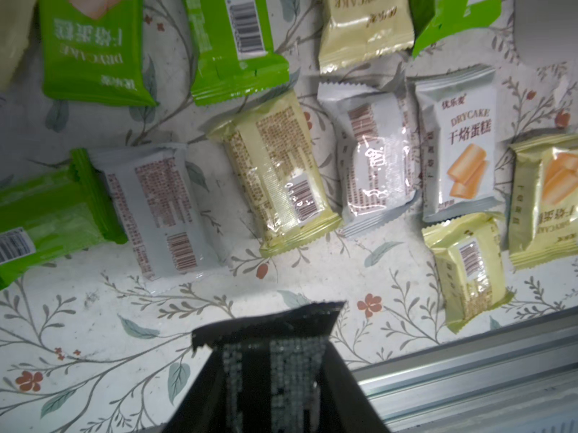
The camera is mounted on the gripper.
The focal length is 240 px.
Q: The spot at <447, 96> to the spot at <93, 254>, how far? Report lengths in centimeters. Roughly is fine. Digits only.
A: 23
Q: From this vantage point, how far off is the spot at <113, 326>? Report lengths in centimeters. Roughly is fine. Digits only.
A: 15
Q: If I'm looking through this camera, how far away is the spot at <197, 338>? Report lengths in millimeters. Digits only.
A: 84
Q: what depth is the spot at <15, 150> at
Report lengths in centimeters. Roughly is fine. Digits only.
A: 12
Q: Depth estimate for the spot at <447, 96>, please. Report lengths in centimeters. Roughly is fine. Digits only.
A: 15
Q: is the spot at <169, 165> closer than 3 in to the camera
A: No.
